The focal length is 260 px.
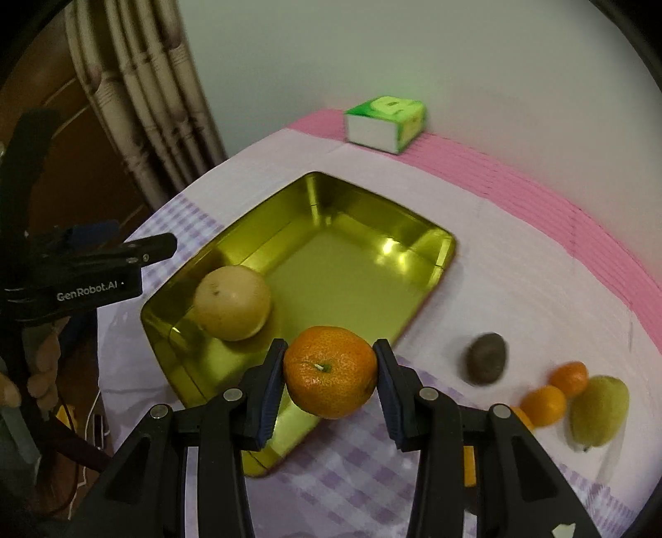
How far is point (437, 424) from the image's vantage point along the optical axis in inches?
2.41

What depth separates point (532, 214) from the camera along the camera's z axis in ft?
0.86

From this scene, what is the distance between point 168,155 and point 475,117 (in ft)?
3.41

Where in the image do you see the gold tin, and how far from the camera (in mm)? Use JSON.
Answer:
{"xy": [439, 253], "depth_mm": 215}

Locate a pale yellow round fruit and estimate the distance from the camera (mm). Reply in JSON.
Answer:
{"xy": [233, 303], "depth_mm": 183}

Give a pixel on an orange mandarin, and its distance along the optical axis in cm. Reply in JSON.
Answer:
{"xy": [330, 371], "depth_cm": 9.4}

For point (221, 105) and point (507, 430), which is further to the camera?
point (221, 105)

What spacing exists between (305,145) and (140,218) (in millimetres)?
1062

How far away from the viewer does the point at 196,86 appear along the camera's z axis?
0.69m

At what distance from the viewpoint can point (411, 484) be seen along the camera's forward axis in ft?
0.44

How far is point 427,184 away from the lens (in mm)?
306

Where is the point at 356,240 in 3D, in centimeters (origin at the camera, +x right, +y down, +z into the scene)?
(2.7, -4.2, 25.9)

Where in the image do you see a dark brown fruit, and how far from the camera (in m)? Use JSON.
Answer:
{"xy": [486, 362], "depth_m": 0.154}

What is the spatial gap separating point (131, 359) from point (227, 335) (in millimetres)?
140

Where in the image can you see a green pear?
(598, 410)

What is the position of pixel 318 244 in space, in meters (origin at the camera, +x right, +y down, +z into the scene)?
(-0.011, -0.039, 0.261)

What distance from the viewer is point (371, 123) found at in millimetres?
331

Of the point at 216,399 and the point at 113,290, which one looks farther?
the point at 113,290

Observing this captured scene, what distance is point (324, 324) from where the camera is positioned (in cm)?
21.3

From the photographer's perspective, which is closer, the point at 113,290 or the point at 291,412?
the point at 113,290

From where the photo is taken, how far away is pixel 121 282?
0.10m

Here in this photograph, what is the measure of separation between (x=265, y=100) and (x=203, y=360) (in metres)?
0.73
